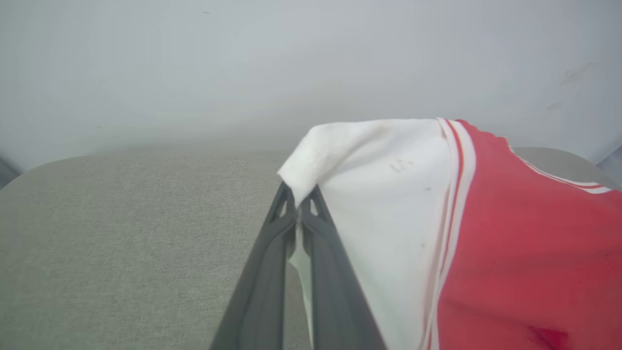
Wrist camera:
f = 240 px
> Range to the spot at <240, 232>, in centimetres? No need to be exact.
Around 29 cm.
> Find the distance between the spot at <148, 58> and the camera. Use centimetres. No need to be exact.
Its depth is about 41 cm.
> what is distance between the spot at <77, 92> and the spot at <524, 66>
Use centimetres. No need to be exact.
Just about 94 cm.
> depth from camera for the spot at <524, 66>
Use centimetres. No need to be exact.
Estimated at 51 cm.
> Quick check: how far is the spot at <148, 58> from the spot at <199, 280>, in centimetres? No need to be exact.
39 cm
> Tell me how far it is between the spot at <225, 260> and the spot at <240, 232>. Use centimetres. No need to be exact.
approx 4 cm
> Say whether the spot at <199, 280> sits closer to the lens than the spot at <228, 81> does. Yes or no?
yes
